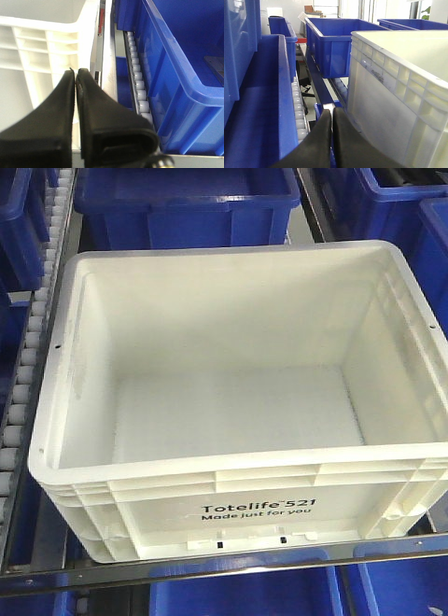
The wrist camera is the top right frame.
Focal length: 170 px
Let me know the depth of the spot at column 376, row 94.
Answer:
31.8 cm.
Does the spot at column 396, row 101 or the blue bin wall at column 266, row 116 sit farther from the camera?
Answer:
The blue bin wall at column 266, row 116.
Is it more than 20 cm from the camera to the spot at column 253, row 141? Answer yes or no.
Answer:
Yes.
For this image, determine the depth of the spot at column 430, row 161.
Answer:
20.1 cm.
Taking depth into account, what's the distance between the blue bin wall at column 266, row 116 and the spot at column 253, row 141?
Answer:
8.2 cm.
